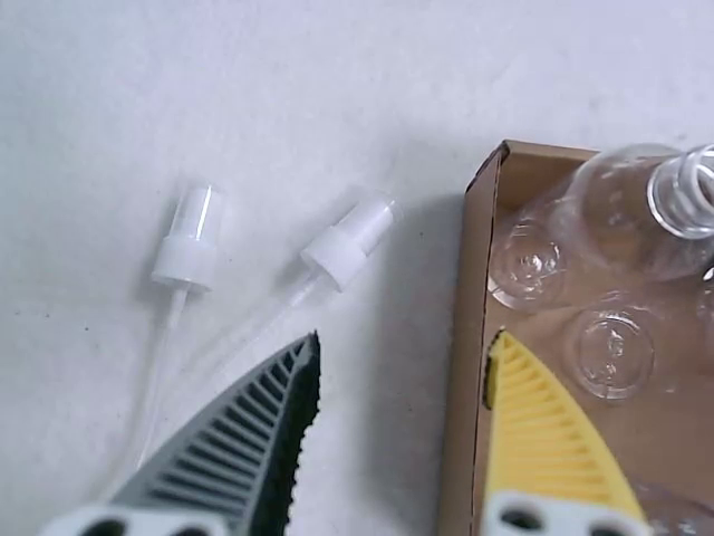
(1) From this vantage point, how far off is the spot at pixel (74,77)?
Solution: 232 mm
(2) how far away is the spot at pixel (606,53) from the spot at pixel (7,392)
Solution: 317 mm
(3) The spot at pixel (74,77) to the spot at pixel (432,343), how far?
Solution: 202 mm
